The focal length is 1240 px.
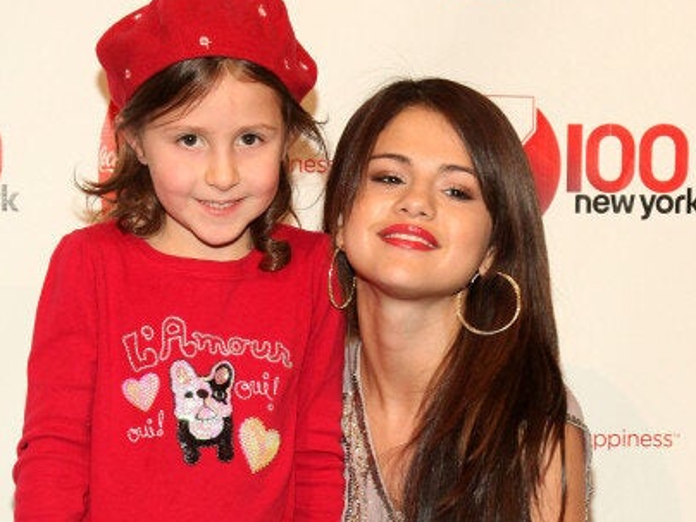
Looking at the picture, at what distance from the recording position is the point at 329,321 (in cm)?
159

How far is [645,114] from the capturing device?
2.00 m

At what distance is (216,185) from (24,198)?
584mm

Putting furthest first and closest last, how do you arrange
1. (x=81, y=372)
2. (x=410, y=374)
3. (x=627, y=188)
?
(x=627, y=188) > (x=410, y=374) > (x=81, y=372)

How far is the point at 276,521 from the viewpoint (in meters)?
1.50

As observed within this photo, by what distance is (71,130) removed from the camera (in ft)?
6.12

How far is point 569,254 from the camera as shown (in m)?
2.00

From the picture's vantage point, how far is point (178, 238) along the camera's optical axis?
4.96ft

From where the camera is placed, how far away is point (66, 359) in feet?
4.57

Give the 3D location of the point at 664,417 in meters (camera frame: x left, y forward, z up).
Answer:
(-0.51, 2.04, -0.26)

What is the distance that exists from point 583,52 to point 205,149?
2.64ft

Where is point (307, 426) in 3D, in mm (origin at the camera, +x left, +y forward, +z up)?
(51, 1559, -207)

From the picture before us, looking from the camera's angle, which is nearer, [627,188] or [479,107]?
[479,107]

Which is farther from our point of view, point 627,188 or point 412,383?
point 627,188

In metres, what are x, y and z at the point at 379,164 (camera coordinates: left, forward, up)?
(-0.04, 1.56, 0.12)

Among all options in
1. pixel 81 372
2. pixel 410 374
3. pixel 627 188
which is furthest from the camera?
pixel 627 188

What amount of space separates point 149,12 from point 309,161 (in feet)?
1.74

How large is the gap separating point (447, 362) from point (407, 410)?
3.6 inches

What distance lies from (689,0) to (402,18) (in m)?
0.47

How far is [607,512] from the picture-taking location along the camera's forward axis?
2048 millimetres

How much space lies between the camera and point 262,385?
4.80ft

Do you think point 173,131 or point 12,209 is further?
point 12,209

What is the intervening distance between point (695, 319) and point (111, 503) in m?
1.06
